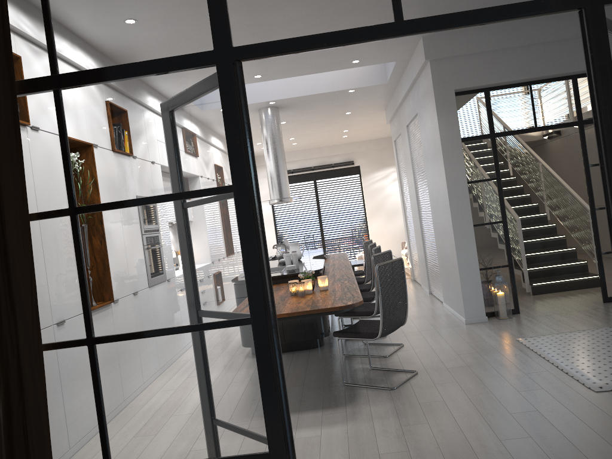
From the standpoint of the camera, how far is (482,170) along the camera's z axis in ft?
20.6

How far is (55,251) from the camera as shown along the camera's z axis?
2080 mm

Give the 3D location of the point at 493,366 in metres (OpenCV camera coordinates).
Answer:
(1.59, 1.28, 4.49)

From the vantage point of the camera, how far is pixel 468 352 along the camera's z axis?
5.00 metres

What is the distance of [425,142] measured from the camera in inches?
278

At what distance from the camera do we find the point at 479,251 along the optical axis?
6.29m

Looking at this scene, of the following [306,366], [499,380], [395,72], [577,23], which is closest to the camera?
[499,380]

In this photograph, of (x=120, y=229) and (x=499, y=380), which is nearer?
(x=120, y=229)

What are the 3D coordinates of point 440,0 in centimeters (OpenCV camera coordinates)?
(51, -81, 200)

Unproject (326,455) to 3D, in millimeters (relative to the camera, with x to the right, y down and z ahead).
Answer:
(127, 1474, 3253)

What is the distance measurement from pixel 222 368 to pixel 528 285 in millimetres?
6226

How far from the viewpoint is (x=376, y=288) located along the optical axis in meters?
5.19

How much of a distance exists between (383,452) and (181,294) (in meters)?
1.86

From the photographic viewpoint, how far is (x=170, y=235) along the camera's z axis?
2.05 m

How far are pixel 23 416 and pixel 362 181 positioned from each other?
13.1 meters

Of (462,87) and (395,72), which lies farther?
(395,72)

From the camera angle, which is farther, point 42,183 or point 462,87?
point 462,87

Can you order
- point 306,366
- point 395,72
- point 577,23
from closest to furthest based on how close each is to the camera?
point 306,366 → point 577,23 → point 395,72

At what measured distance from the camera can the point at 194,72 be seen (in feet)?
6.72

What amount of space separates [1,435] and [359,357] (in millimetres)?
4019

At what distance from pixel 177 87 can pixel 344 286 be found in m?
3.16

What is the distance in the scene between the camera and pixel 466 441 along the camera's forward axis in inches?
125

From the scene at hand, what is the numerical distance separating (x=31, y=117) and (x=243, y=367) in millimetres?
1286
